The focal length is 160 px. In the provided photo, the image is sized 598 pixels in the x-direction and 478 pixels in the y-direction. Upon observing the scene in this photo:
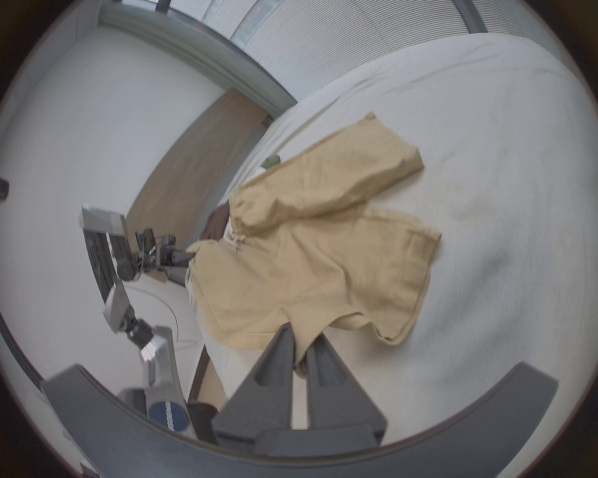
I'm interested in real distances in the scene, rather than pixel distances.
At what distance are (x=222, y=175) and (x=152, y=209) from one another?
50.3cm

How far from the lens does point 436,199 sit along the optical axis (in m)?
0.139

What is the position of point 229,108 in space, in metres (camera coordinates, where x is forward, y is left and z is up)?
(0.962, 0.525, 1.007)

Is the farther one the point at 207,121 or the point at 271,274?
the point at 207,121

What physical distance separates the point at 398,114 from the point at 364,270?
30.5 centimetres

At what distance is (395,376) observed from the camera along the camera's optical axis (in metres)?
0.101

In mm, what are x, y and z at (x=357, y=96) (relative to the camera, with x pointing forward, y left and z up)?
(379, -184, 447)

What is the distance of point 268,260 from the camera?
28.6cm

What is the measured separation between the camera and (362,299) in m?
0.154

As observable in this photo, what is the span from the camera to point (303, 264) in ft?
0.753

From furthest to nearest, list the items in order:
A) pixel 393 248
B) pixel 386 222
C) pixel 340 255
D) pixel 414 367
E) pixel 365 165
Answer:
pixel 365 165
pixel 340 255
pixel 386 222
pixel 393 248
pixel 414 367

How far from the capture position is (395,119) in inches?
9.03

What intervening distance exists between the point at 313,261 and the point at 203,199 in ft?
3.254

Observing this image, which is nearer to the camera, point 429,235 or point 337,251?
point 429,235

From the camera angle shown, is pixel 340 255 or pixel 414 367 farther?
pixel 340 255

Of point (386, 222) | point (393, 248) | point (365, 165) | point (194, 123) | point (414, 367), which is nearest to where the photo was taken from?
point (414, 367)

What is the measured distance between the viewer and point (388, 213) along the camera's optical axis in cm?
16.8

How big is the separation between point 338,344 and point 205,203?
107.5cm

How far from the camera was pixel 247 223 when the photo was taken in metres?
0.360

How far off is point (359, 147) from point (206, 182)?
1000 mm

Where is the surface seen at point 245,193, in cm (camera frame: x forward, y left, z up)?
(45.9, 15.7, 14.0)

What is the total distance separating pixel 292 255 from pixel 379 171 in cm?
17.2

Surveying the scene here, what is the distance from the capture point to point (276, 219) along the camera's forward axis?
0.320 metres
